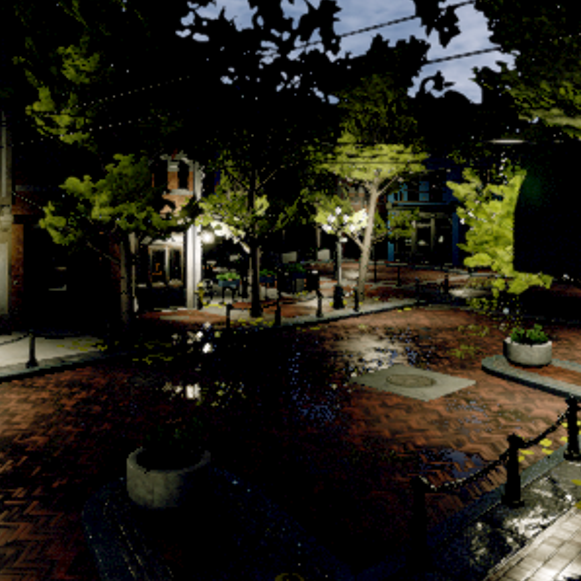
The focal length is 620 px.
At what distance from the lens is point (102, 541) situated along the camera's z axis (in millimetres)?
7071

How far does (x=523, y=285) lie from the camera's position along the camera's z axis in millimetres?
9322

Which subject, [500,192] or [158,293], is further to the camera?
[158,293]

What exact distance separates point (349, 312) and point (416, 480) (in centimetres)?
1564

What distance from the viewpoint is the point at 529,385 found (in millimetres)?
13841

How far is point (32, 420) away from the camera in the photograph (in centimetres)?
1127

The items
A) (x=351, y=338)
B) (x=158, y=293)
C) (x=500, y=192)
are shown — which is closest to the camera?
(x=500, y=192)

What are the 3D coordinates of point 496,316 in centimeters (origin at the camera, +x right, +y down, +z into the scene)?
(716, 78, 2271)

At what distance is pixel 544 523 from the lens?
25.5 ft

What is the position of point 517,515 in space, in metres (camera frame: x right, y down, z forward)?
(2.64, 2.58, 7.93)

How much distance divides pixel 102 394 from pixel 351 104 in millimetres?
14341

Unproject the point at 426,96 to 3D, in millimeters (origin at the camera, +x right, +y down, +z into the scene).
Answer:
(5002, -7297, 22785)

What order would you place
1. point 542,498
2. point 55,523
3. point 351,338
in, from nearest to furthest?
point 55,523 → point 542,498 → point 351,338

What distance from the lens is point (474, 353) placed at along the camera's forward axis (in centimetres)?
1694

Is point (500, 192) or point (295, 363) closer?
point (500, 192)

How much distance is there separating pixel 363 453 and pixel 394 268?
3182 centimetres

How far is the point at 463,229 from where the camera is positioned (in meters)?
41.6

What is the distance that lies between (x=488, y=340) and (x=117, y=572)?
563 inches

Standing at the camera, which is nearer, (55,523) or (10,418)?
(55,523)

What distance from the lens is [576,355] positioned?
55.3 ft

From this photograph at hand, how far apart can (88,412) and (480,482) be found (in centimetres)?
687

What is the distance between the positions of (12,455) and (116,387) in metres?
3.76

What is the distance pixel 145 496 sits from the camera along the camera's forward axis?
758 centimetres
